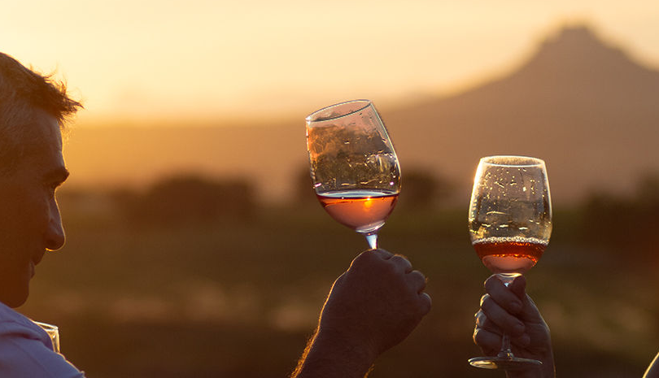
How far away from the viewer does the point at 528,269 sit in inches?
110

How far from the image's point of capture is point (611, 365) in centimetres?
3542

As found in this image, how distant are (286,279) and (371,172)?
125 ft

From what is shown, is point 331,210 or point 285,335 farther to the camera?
point 285,335

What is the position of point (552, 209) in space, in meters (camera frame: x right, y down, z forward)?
(0.86, 0.08, 2.86)

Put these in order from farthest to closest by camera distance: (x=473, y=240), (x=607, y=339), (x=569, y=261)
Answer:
(x=569, y=261) > (x=607, y=339) > (x=473, y=240)

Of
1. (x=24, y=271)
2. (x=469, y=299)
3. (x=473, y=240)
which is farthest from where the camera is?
(x=469, y=299)

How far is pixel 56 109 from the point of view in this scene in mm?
2421

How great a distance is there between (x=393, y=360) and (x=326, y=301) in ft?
102

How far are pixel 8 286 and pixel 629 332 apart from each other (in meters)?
41.0

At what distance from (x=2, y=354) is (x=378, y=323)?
110cm

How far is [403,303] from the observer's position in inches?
97.3

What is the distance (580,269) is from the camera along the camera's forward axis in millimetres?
43448

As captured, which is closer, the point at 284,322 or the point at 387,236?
the point at 284,322

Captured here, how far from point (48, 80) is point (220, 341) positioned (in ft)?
105

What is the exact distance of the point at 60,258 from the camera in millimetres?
36954

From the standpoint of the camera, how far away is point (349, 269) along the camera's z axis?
2.51m

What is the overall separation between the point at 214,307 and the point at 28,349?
33433 mm

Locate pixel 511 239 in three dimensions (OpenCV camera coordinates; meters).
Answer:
(0.67, 0.19, 2.74)

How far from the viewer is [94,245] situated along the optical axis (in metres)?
38.2

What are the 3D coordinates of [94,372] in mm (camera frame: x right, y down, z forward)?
(-9804, 7692, 31720)

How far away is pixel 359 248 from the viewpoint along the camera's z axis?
49.3 metres
